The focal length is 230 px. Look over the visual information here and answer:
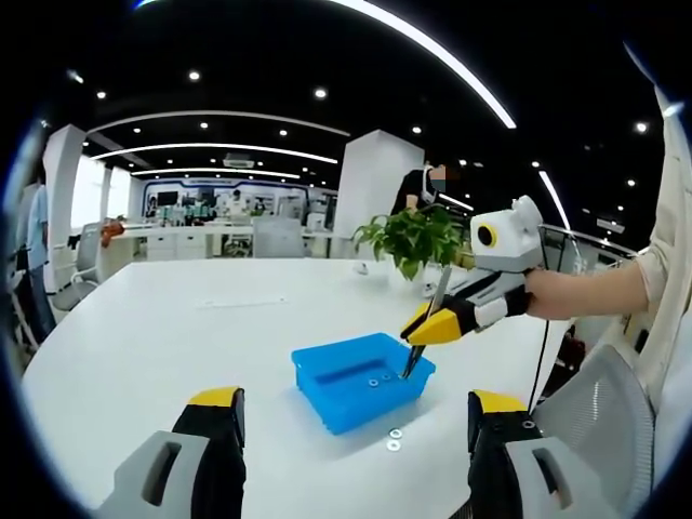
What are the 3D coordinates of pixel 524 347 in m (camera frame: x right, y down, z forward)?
(0.441, 0.175, 0.470)

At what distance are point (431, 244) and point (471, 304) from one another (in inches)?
22.19

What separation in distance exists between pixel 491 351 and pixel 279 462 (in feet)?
1.567

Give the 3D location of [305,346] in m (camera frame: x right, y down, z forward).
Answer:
(-0.097, 0.118, 0.396)

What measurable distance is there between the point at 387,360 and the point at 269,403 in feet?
0.662

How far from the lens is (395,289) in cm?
84.7

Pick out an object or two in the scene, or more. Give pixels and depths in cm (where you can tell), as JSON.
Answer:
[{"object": "tweezers", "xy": [412, 360], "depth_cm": 21.8}, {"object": "table", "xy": [161, 346]}, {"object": "container", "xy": [323, 395]}]

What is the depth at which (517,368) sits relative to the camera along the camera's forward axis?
0.377 metres

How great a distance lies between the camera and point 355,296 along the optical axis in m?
0.712

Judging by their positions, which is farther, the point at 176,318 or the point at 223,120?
the point at 223,120

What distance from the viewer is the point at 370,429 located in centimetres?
23.2

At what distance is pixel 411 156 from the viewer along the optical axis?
3158 millimetres

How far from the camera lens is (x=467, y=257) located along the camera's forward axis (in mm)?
1778

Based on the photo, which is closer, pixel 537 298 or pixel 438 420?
pixel 537 298

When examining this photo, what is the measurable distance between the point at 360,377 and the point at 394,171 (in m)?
3.332

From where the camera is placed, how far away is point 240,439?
2.76 inches

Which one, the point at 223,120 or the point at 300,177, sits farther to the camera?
the point at 300,177

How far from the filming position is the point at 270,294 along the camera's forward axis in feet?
2.022
